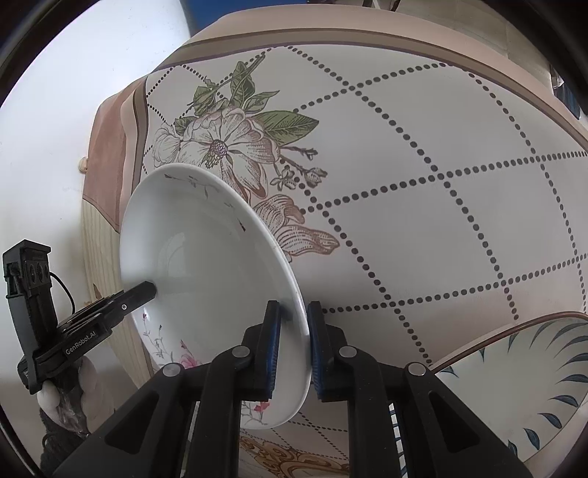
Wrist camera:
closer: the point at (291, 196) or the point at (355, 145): the point at (355, 145)
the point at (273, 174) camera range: 125 mm
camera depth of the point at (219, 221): 143 mm
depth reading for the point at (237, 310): 155 mm
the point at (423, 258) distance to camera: 96 mm
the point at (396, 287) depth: 104 mm
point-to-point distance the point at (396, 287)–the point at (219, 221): 113 mm
